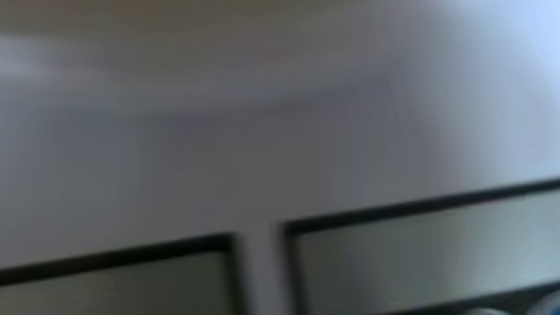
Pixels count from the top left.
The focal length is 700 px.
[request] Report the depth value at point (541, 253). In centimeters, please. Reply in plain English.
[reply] Point (541, 253) appears at a camera distance of 9.8 cm.
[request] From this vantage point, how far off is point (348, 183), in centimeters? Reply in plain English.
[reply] In camera coordinates, point (348, 183) has a depth of 9.6 cm.
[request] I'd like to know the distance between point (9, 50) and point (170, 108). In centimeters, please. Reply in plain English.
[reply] The direct distance between point (9, 50) and point (170, 108) works out to 2.1 cm.
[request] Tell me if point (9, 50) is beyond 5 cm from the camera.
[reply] Yes
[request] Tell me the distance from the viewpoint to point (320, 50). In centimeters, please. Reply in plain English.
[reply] Relative to the camera, point (320, 50) sits at a depth of 9.9 cm.
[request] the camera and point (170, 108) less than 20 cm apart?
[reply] Yes
